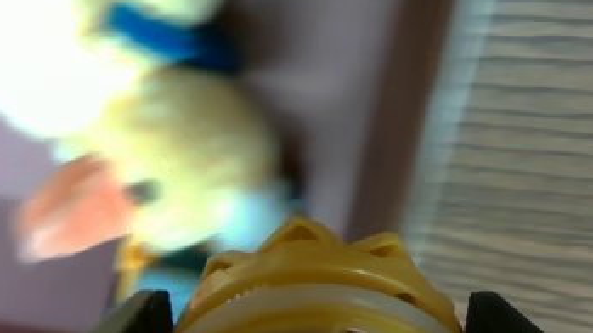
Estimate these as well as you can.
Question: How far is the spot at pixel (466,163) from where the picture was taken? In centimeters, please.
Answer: 22.3 cm

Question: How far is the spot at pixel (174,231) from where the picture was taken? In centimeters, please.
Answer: 16.0 cm

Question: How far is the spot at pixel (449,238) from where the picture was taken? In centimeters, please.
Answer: 23.6 cm

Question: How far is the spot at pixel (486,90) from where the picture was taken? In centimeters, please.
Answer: 21.2 cm

